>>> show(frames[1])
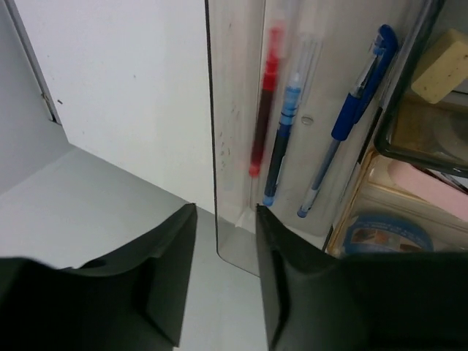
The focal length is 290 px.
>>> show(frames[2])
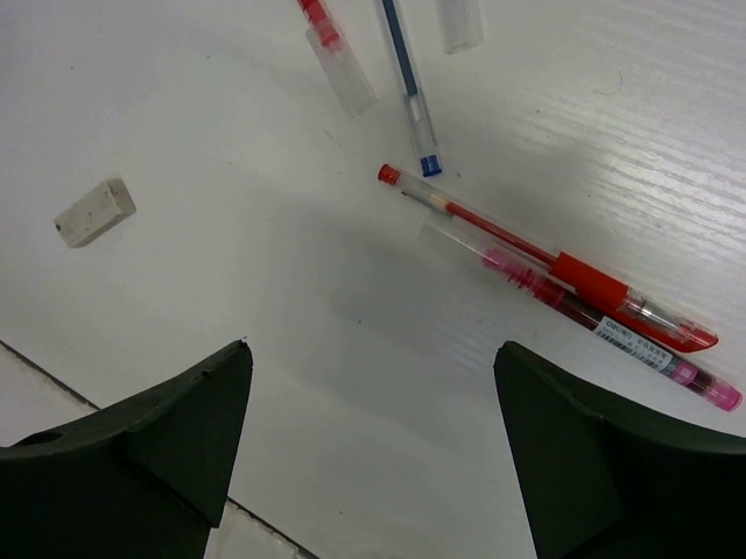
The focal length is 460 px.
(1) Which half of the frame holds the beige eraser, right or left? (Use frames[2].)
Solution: Left.
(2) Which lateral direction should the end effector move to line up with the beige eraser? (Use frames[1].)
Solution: Right.
